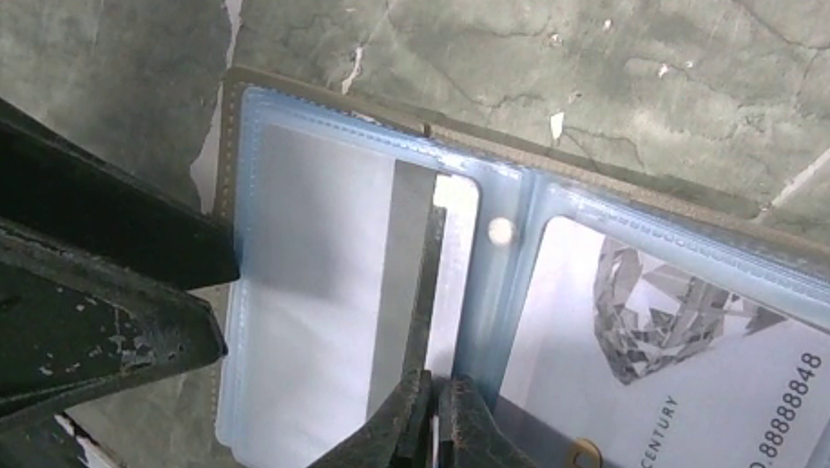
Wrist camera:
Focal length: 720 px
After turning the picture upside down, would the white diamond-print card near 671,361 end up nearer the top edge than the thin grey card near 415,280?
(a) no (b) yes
b

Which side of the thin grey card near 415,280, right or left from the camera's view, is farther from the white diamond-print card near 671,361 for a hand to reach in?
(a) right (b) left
b

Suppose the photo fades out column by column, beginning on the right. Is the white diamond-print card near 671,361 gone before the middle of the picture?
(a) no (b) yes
b

